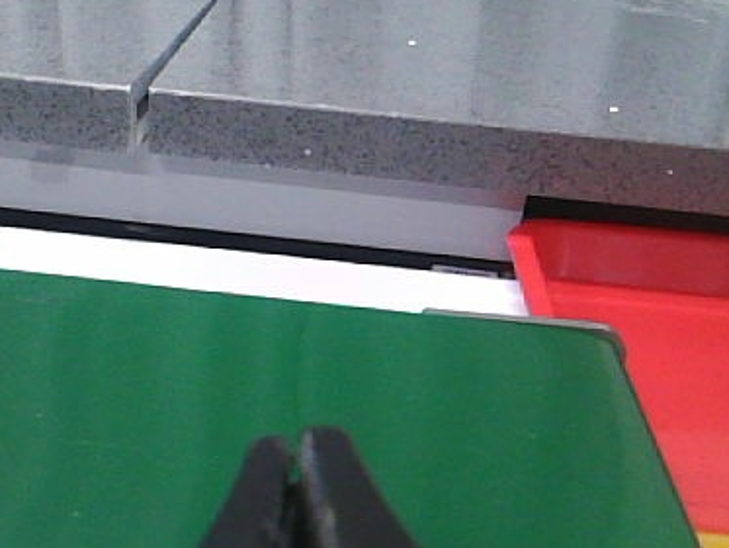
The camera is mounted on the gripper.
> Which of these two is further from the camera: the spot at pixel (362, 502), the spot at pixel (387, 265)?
spot at pixel (387, 265)
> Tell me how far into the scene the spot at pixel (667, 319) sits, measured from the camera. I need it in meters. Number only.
0.527
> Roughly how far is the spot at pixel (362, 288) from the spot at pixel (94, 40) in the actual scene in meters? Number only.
0.227
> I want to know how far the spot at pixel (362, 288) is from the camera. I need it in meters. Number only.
0.524
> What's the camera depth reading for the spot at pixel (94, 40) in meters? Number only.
0.572
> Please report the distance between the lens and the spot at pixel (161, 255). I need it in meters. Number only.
0.532
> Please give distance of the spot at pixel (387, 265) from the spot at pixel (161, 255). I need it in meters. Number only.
0.131
